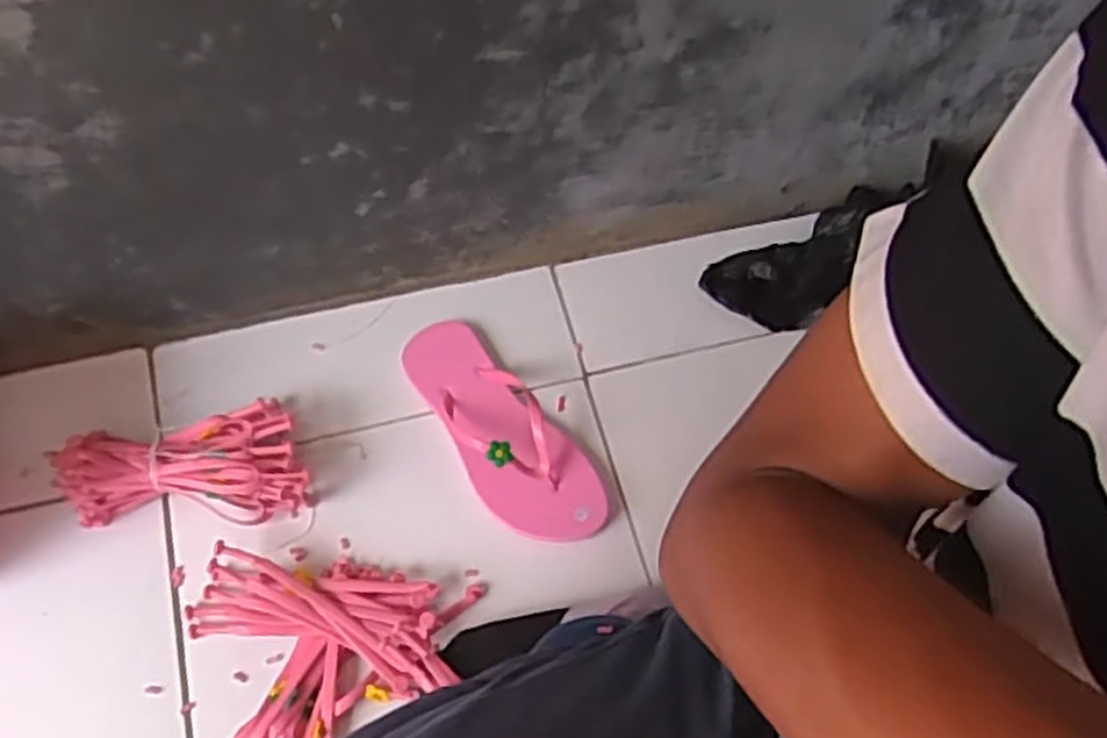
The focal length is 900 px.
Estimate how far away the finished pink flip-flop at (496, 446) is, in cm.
81.0
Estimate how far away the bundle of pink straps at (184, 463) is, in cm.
79.4
